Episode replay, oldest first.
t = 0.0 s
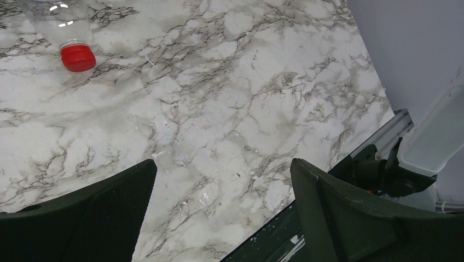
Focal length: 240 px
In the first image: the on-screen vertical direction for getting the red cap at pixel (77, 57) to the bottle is up
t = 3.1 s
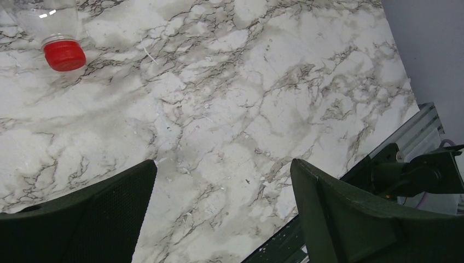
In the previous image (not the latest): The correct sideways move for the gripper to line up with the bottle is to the left.
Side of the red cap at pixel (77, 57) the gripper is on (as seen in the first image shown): right
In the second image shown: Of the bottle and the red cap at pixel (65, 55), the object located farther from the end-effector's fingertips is the bottle.
